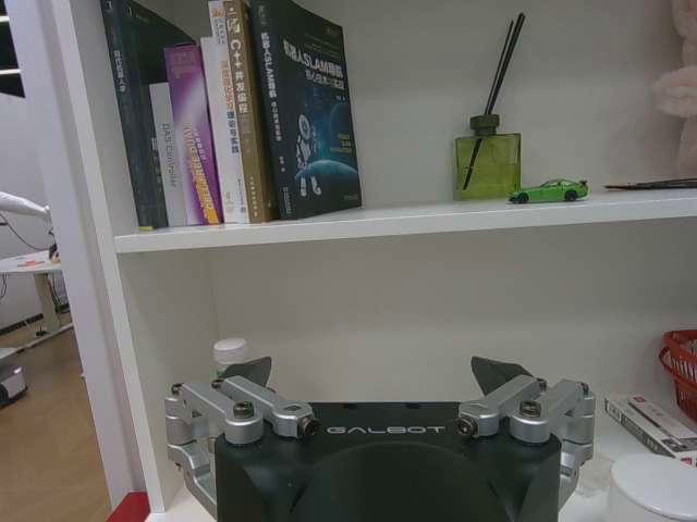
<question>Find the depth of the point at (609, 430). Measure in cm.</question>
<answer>~62.2 centimetres.</answer>
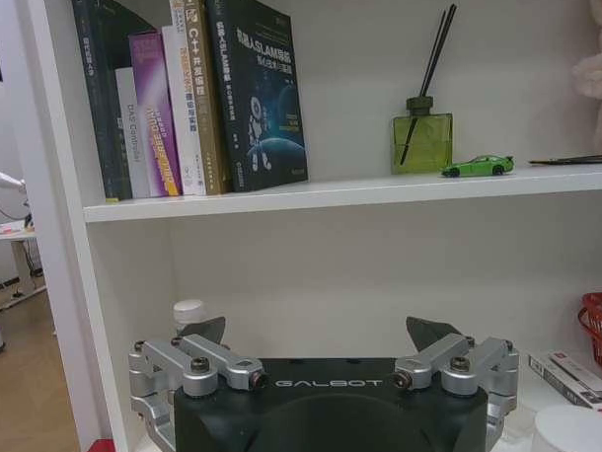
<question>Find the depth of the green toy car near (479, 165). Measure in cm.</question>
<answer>~40.5 centimetres.</answer>
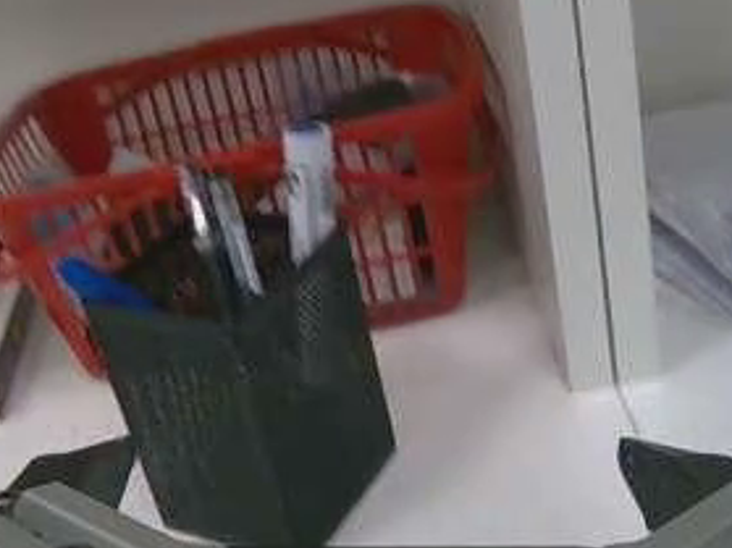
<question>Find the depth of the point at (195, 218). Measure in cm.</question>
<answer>~39.9 centimetres.</answer>
